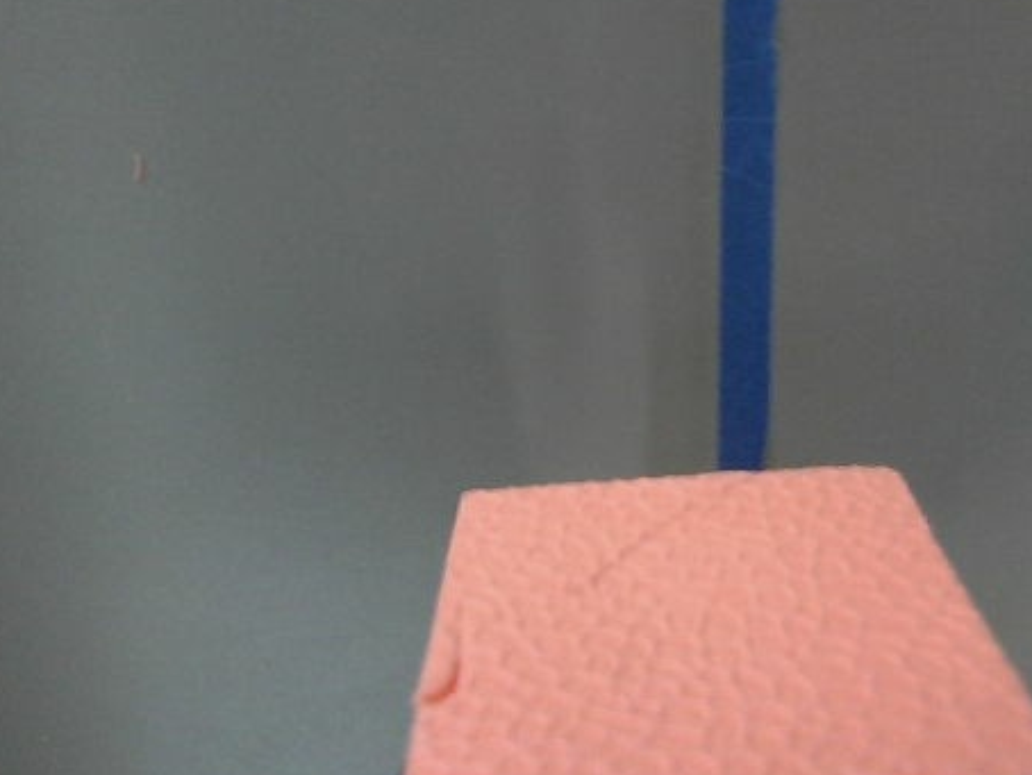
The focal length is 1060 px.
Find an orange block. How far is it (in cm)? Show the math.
Location: (717, 671)
Edges: (423, 671), (1012, 671)
Size in pixels = 1012 − 423 = 589 px
True size ≈ 5.9 cm
Depth = focal length × true size ÷ size in pixels = 1060 × 5.9 ÷ 589 = 10.6 cm
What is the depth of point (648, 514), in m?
0.134
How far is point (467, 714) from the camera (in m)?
0.103
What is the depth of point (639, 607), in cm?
11.7
